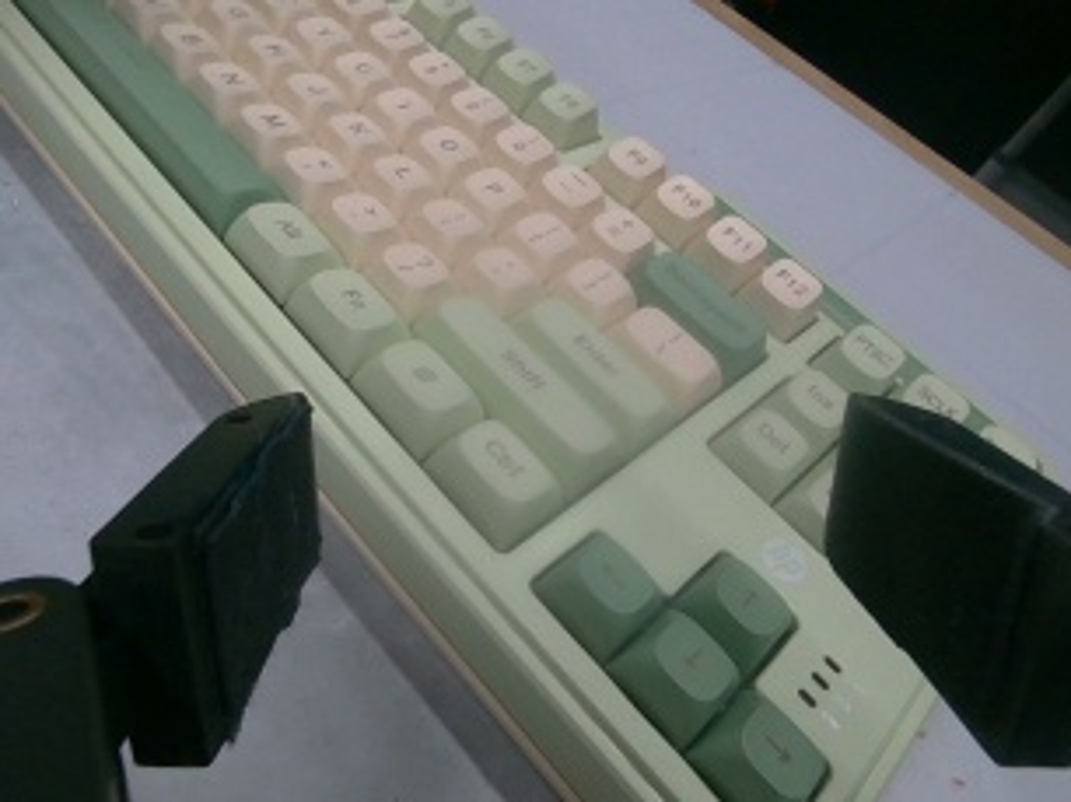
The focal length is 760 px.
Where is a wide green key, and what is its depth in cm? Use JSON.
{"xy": [152, 103], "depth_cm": 17.7}
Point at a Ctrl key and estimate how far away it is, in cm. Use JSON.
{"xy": [484, 467], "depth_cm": 14.1}
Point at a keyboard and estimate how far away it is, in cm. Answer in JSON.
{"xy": [428, 253], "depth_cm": 17.3}
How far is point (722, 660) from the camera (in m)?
0.130
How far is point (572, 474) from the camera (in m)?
0.148
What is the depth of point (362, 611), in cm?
14.6
